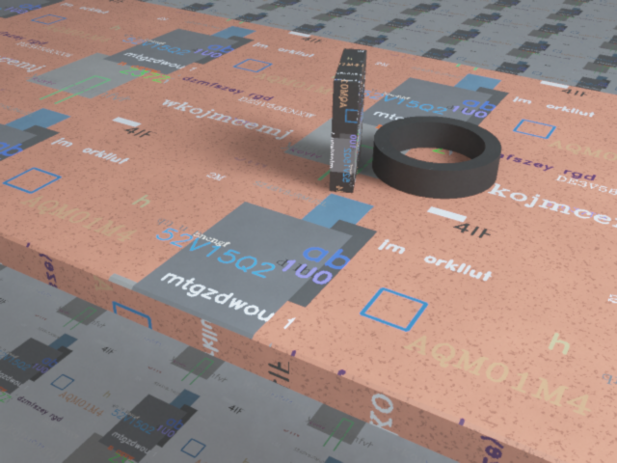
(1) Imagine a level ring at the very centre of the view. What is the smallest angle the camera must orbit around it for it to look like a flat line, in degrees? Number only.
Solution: 32
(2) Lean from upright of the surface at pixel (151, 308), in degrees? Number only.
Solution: 0
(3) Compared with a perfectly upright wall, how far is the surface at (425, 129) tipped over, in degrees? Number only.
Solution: 0
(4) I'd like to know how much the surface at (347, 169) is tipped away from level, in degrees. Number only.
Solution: 90
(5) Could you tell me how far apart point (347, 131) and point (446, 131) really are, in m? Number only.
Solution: 0.124
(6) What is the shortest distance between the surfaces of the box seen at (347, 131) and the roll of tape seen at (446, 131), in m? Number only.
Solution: 0.011
